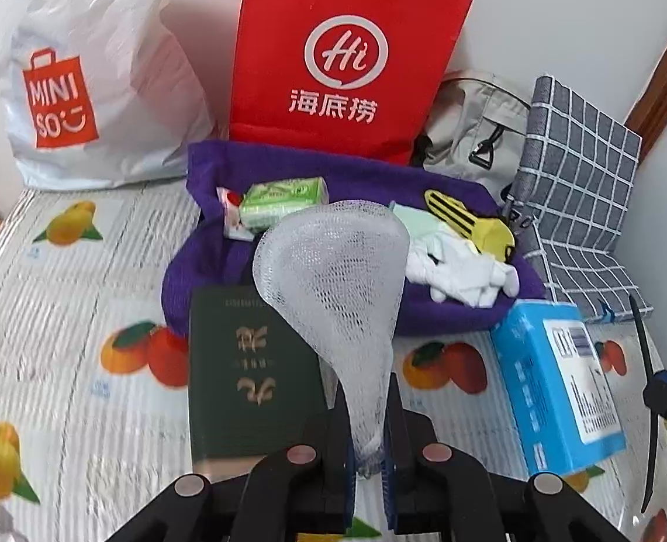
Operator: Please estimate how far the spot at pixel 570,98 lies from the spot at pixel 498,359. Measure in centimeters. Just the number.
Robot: 34.2
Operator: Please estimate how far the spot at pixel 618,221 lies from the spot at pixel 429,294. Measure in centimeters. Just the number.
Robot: 39.8
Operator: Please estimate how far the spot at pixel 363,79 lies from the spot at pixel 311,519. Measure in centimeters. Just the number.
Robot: 38.6
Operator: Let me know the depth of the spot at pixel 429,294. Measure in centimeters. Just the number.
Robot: 33.6
